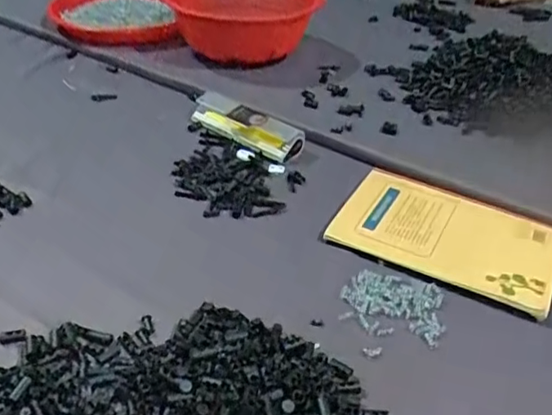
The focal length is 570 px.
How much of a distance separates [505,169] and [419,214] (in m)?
0.37

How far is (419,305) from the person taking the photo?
494 millimetres

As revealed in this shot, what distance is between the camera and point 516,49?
0.84m

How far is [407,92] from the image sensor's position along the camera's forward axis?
2.701ft

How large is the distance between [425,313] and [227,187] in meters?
0.25

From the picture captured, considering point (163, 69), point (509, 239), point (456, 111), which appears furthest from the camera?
point (163, 69)

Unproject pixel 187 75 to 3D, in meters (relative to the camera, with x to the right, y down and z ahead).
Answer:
(-0.137, -0.204, 0.879)

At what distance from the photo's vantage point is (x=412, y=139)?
2.633 ft

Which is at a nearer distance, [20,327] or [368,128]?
[20,327]

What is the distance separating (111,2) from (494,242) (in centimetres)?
80.8

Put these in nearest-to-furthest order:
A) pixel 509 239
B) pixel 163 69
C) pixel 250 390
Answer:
pixel 250 390
pixel 509 239
pixel 163 69

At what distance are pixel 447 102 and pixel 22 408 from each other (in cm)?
67.2

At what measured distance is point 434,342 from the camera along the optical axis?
18.56 inches

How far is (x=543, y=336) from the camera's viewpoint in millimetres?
482

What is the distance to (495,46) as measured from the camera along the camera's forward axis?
862 millimetres

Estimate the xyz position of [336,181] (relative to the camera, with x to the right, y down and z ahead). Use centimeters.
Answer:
(6.9, -3.0, 65.5)

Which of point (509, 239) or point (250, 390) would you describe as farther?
point (509, 239)

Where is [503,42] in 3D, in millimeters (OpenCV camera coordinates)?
(346, -252, 864)

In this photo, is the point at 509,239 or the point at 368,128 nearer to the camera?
the point at 509,239

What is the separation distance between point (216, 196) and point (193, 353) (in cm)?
23.3

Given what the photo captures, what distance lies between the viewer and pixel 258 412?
37.4 centimetres

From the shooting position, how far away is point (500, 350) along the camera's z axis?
0.48m

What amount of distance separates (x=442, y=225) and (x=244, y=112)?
0.29 meters
